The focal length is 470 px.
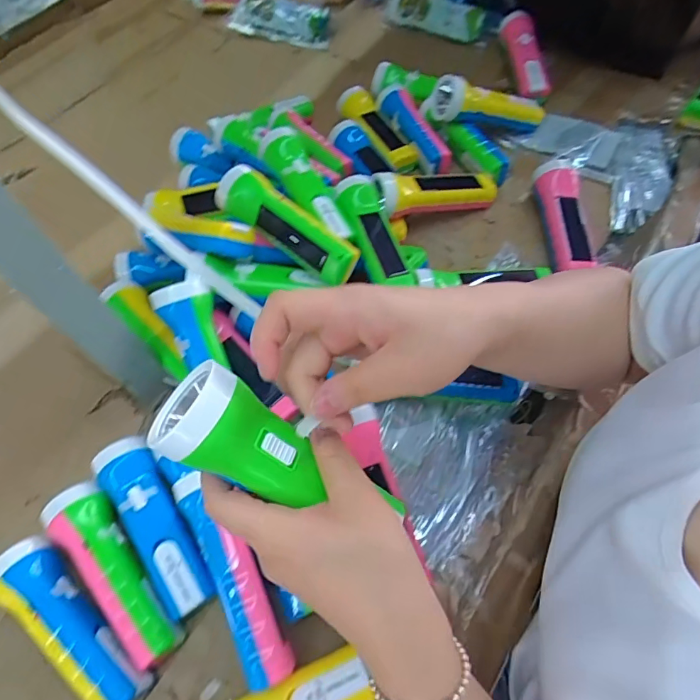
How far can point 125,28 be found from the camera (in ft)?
2.970

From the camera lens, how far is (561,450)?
0.423 metres

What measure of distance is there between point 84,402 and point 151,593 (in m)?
0.227

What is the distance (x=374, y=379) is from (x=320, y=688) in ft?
0.845

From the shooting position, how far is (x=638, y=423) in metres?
0.289

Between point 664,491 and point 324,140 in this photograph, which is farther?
point 324,140

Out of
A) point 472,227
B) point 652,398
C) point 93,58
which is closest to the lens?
point 652,398

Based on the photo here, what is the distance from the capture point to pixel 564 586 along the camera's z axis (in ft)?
0.920

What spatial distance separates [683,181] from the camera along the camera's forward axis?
1.892 ft

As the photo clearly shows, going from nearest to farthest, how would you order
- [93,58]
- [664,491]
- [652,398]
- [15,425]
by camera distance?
[664,491], [652,398], [15,425], [93,58]

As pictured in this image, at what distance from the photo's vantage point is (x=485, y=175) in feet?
1.941

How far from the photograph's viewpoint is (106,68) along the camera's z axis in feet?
3.103

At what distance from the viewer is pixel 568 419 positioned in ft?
1.465

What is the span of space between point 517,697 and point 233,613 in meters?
0.256

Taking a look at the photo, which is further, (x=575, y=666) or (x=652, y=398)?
(x=652, y=398)

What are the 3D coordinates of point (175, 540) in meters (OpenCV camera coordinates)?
(-0.150, 0.164, 0.401)

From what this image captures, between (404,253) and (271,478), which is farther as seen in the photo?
(404,253)

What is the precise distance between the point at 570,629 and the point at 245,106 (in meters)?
1.028

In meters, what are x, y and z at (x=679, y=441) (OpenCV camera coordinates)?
(0.180, 0.050, 0.256)

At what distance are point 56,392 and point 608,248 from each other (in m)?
0.656

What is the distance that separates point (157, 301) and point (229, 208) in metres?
0.132

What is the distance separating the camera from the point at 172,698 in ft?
1.226

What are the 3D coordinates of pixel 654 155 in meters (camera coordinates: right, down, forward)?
(0.399, -0.255, 0.613)
